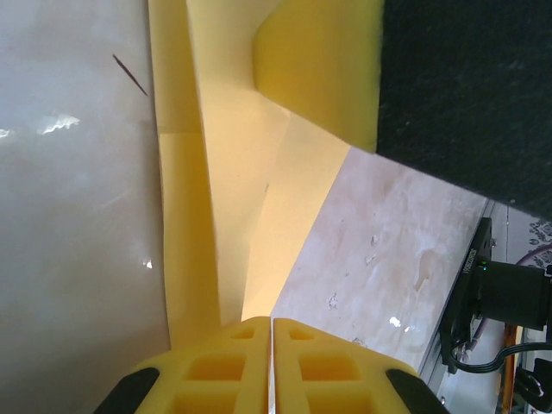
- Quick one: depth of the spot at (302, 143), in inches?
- 4.8 inches.
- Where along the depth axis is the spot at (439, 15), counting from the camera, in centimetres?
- 3.8 centimetres.
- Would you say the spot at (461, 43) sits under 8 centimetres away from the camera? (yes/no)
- Yes.
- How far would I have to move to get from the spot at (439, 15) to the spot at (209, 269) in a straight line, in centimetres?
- 7.6 centimetres.
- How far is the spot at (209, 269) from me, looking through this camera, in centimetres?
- 9.3 centimetres.
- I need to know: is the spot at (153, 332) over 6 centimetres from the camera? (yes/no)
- Yes.
